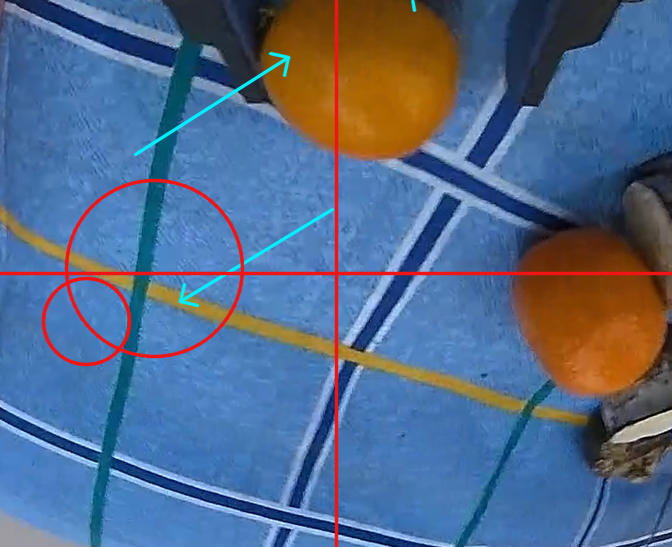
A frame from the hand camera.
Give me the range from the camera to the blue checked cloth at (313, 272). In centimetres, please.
16.7 cm
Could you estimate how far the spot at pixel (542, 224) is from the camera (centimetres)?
14.7 cm
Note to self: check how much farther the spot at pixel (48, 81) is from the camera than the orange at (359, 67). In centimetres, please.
3.9 cm
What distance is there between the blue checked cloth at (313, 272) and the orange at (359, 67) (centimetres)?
8.6 cm
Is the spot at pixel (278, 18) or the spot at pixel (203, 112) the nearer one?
the spot at pixel (278, 18)
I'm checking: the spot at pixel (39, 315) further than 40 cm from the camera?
no
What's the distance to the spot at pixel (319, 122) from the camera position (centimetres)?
9.7 cm
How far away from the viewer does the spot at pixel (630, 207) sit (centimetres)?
12.8 cm
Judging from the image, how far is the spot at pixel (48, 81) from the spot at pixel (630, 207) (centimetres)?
16.2 cm
